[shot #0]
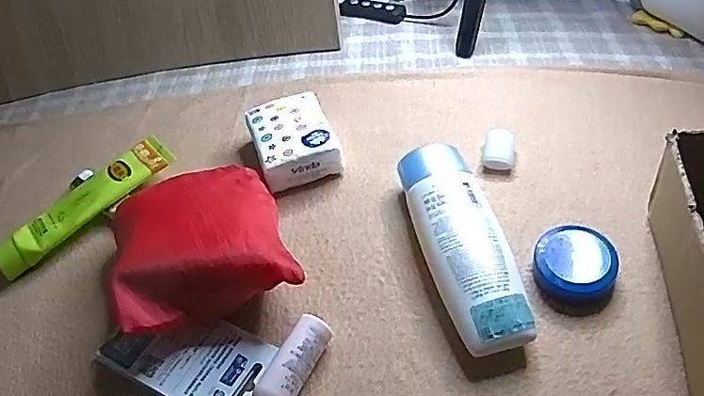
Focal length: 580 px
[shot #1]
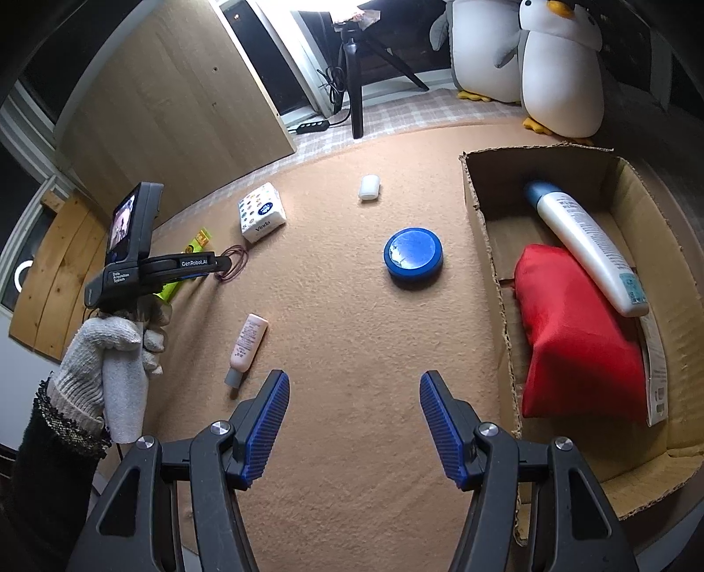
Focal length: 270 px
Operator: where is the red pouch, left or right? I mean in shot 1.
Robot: right
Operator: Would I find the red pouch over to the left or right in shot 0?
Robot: left
